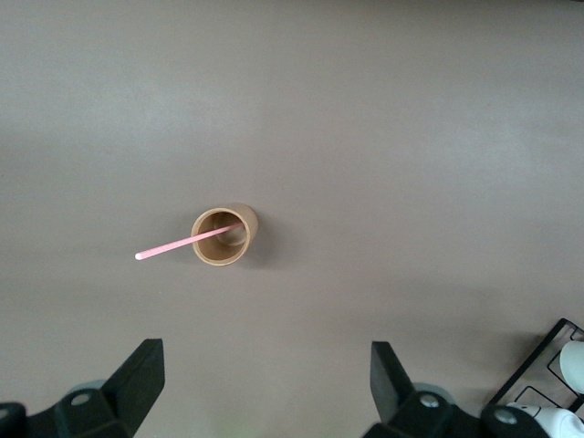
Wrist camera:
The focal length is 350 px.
### How far apart are the jaw tips and the tan cup in inches? Answer in JSON.
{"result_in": 16.8}

### How deep is the pink chopstick relative to the fingertips, in the gripper's pointing direction in inches? Answer in JSON.
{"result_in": 10.2}

### Give me the side offset to the pink chopstick, measured from the fingertips. (in inches) Answer in JSON. Use signs: + is right.
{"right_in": -5.6}

